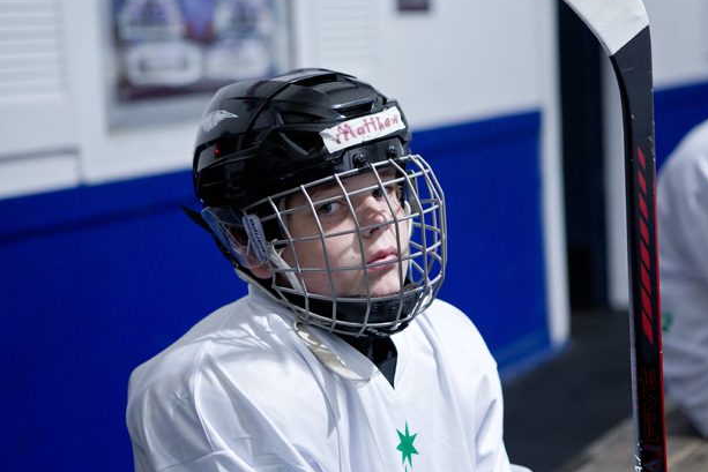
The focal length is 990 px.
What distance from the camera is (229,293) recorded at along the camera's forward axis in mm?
3017

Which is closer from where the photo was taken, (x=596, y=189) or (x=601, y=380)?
(x=601, y=380)

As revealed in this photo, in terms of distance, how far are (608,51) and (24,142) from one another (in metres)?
1.75

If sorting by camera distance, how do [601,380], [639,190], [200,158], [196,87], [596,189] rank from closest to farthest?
[639,190], [200,158], [196,87], [601,380], [596,189]

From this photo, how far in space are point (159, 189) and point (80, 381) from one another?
572 mm

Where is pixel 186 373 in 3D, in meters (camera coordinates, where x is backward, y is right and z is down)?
(-1.25, -0.21, 0.17)

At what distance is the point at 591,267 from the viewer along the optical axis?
17.3 ft

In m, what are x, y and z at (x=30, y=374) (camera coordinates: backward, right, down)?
(-2.46, -0.80, 0.34)

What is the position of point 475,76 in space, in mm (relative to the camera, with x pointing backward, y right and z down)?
(-3966, 489, -643)

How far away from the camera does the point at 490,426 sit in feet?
4.85

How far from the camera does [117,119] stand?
8.93 ft

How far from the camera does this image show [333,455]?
127 cm

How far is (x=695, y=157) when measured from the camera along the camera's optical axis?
2678 mm

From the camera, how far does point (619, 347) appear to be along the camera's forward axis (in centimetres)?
461

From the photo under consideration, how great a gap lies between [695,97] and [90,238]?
422cm

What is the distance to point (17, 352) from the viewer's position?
243cm

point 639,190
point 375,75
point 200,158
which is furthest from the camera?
point 375,75

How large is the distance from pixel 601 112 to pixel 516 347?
1.52 m

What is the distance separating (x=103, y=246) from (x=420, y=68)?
1.56 meters

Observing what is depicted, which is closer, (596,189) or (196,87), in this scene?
(196,87)

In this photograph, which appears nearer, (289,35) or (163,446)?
(163,446)

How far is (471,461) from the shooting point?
144 cm

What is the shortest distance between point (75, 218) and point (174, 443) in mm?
1441
